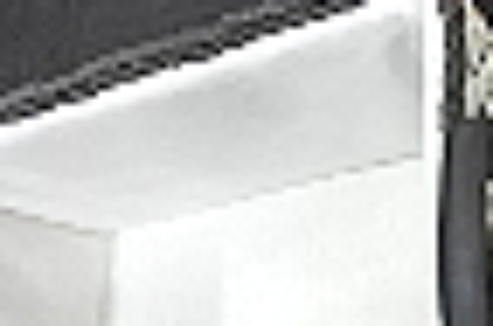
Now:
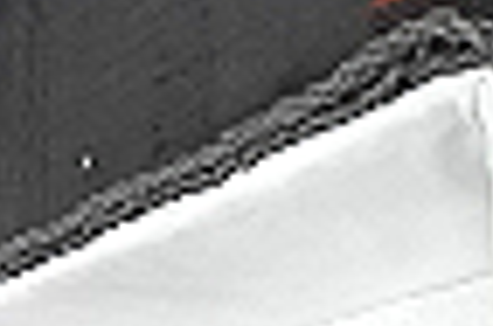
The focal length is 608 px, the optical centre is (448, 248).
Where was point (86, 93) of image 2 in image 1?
[127, 15]
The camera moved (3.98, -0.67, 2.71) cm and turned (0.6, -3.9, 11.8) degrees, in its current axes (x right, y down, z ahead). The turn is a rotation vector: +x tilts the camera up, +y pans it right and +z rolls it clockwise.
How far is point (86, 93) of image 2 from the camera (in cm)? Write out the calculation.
Match in image 1: (127, 15)
Lens distortion: small
Corrected for the turn = (127, 15) rotated by (-0.6, 3.9, -11.8) degrees = (141, 94)
Disparity in x = 141 - 86 = 55 px
Pixels from centre = 141 - 448 = -307 px
Depth = (focal length * move right - pixels from centre * move ahead) / disparity = (608 * 3.98 - (-307) * 2.71) / 55 = (2419.84 - (-831.97)) / 55 = 3251.81 / 55 = 59.1 cm
